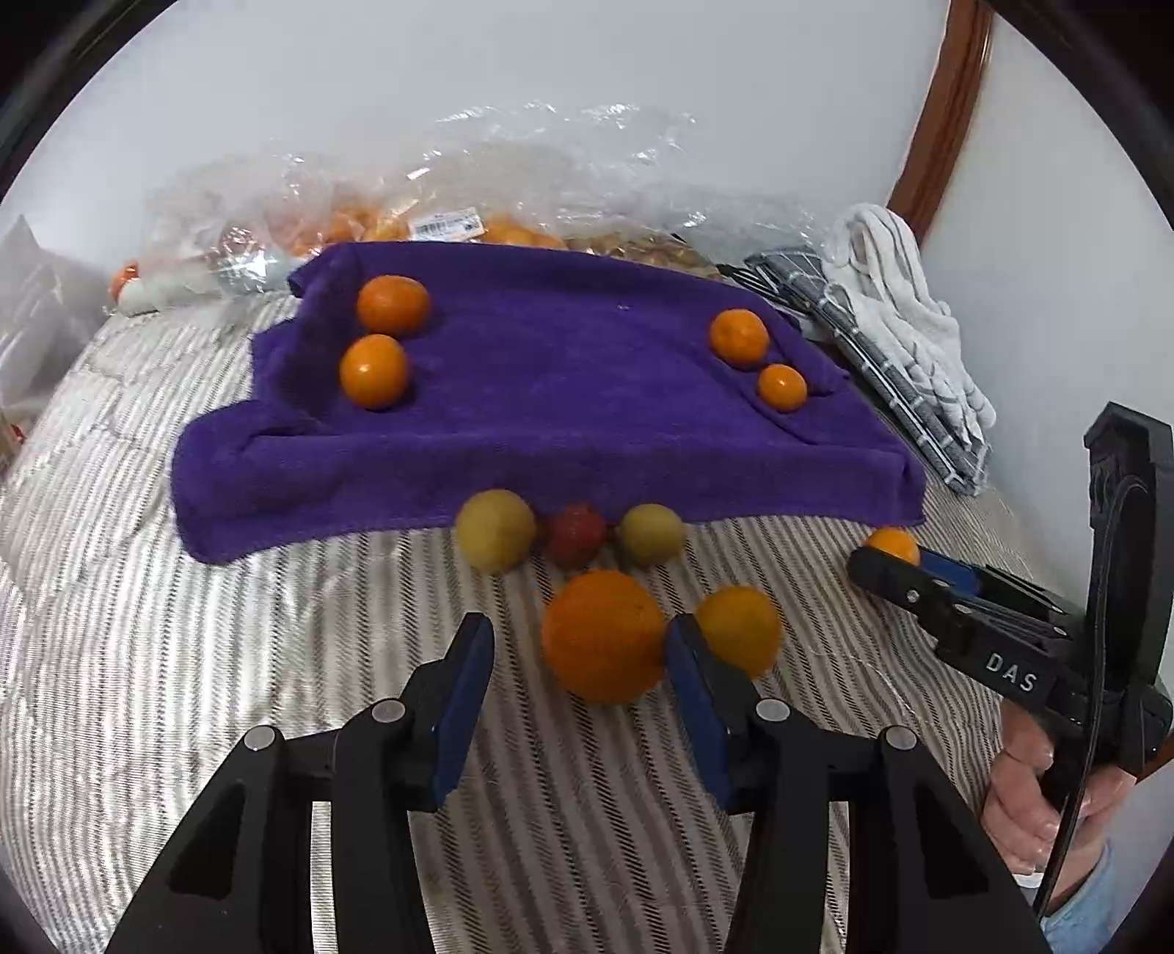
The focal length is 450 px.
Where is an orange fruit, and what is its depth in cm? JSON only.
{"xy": [605, 627], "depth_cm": 11.1}
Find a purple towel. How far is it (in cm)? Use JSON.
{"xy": [569, 376], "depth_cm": 23.5}
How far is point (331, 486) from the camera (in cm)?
13.0
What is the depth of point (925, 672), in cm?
16.6
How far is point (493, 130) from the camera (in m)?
0.29
